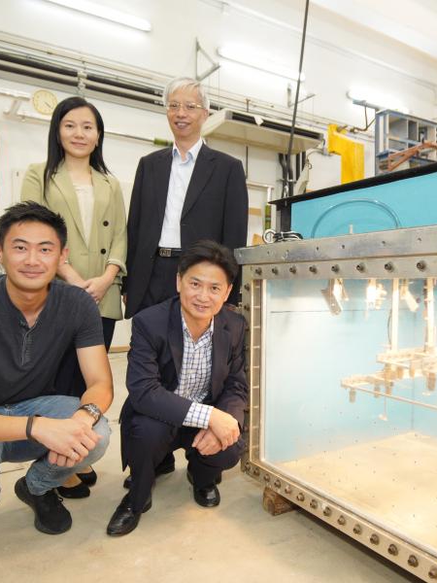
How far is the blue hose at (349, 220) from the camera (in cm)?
168.6
